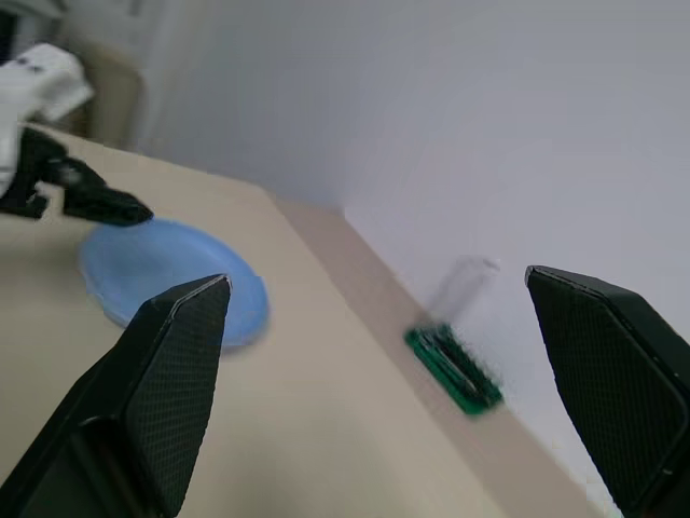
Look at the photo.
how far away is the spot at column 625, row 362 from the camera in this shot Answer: 2.7 in.
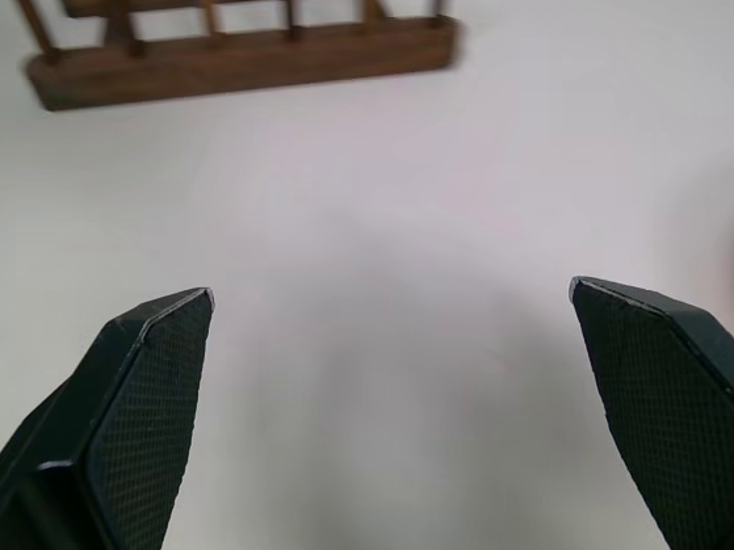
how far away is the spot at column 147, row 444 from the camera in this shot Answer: 2.7 in.
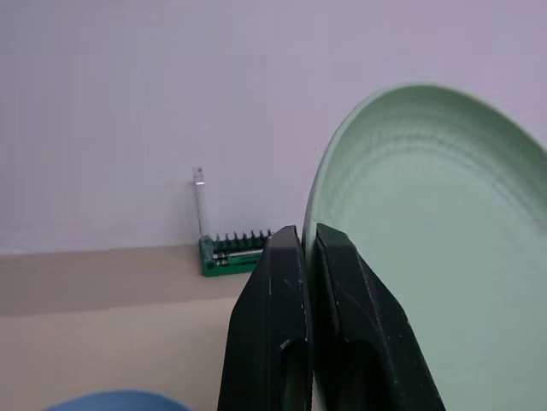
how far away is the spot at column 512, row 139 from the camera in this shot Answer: 6.9 in.
